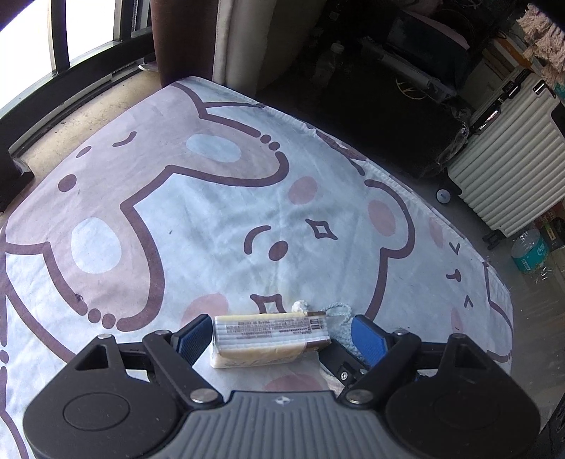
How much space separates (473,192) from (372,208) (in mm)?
591

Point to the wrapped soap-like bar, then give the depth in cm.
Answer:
(268, 337), 15.6 cm

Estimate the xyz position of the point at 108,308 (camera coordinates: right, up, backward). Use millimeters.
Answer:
(-138, -39, -175)

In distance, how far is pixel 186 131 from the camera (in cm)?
27.8

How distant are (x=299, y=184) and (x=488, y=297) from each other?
0.355 metres

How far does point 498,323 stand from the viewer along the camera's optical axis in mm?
321

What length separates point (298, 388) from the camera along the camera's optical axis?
195mm

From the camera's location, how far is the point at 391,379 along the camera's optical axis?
0.221 feet

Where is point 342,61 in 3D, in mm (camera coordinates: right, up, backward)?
(144, 472, -490)

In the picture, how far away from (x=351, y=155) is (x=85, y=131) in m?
0.422

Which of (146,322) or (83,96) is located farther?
(83,96)

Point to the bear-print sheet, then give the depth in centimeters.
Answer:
[212,198], 24.7 centimeters

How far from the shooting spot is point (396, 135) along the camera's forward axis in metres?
0.578

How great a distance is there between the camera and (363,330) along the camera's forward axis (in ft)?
0.404

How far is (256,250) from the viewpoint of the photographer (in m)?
0.238

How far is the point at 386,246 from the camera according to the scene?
0.960ft

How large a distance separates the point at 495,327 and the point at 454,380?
39.8 cm

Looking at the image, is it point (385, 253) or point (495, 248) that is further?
point (495, 248)
